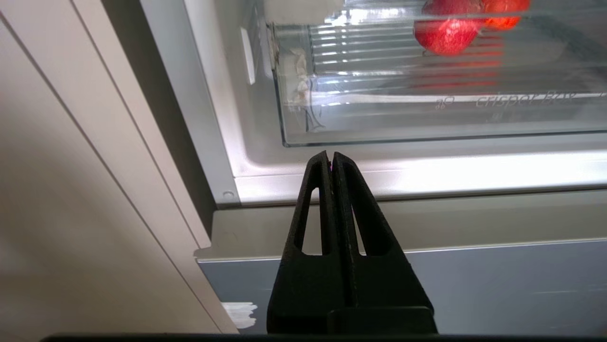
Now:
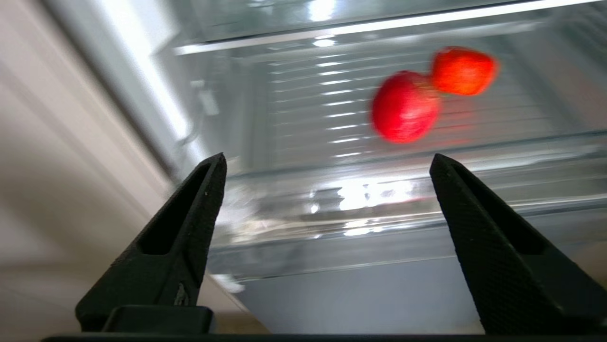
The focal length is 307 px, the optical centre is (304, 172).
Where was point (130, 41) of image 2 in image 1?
out of view
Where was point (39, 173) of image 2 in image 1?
[16, 133]
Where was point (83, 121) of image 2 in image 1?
[93, 56]
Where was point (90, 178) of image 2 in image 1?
[86, 150]
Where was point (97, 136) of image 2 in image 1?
[109, 84]
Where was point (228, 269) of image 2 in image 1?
[251, 295]
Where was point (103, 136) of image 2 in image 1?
[117, 85]
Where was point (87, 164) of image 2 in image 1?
[87, 127]
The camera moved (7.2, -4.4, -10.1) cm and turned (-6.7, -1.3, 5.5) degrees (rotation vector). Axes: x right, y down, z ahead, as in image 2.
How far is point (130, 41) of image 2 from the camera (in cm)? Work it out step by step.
In image 1: out of view, so can't triangulate
Estimated depth ≈ 24.7 cm
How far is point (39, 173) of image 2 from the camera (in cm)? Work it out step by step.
In image 1: (16, 133)
Lens distortion: small
With the camera's turn undone = (16, 133) rotated by (6.7, 1.3, -5.5) degrees = (20, 125)
Parallax in y = 125 − 173 = -48 px
Pixels from centre = 125 − 172 = -47 px
Depth = (focal length × move down − pixels from centre × move ahead) / parallax = (307 × (-4.4) − (-47) × (-10.1)) / (-48) = (-1350.8 − 474.7) / (-48) = -1825.5 / (-48) = 38.0 cm
